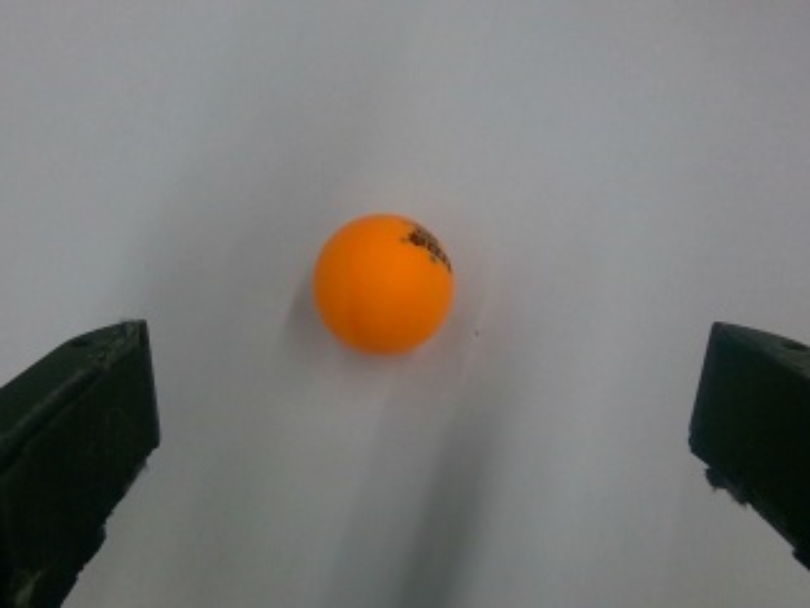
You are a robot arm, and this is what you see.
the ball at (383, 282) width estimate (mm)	38
